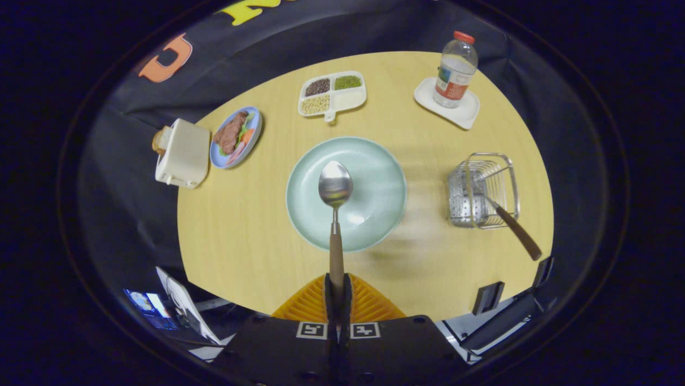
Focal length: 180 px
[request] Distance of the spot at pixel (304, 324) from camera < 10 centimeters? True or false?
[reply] True
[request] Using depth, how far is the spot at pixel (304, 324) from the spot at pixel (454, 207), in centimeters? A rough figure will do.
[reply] 26 centimeters
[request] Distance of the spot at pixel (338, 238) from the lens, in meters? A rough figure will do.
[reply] 0.16 meters
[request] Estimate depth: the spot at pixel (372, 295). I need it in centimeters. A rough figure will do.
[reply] 10 centimeters
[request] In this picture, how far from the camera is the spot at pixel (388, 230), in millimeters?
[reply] 256 millimeters
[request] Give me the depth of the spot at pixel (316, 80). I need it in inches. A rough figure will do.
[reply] 15 inches
